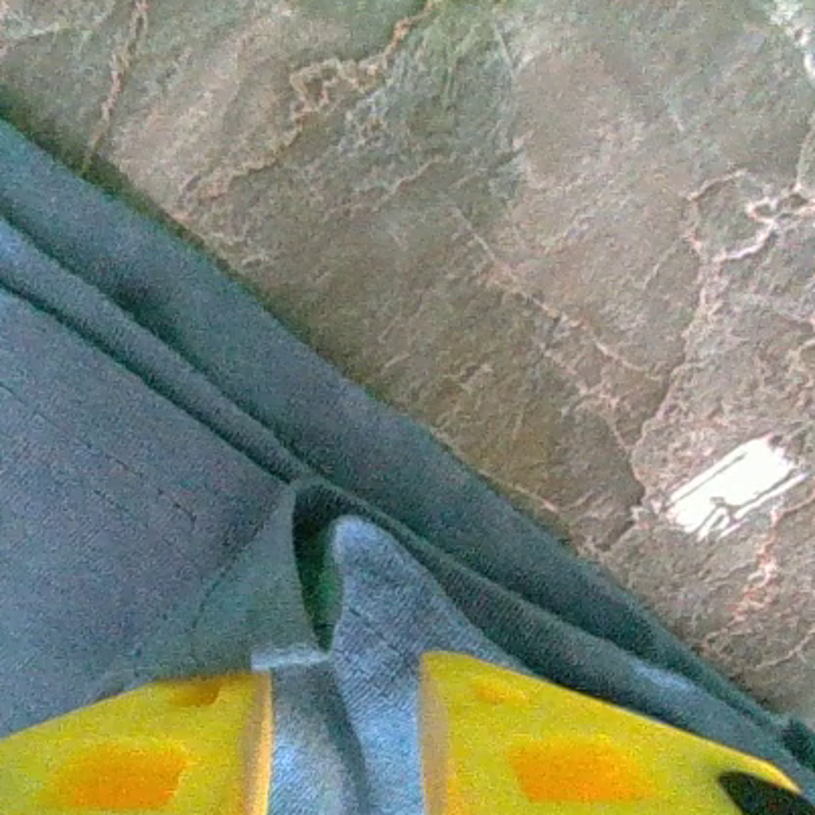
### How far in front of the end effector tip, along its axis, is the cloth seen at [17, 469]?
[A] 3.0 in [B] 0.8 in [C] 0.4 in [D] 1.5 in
B

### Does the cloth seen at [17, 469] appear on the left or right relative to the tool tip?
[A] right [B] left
B

